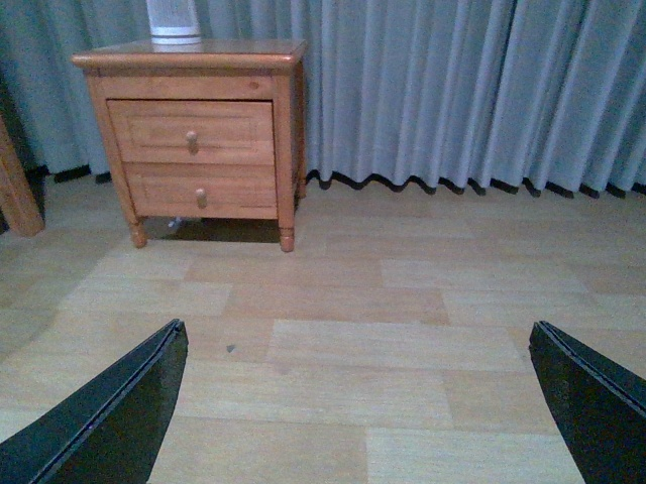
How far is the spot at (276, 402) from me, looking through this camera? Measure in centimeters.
70.1 centimeters.
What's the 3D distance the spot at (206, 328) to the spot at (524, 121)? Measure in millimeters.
946 millimeters.
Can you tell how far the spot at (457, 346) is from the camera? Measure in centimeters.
83.1 centimeters.
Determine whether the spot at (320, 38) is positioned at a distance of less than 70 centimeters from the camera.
Nope.
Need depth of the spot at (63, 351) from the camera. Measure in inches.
31.5 inches.
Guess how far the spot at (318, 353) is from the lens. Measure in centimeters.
80.9 centimeters.
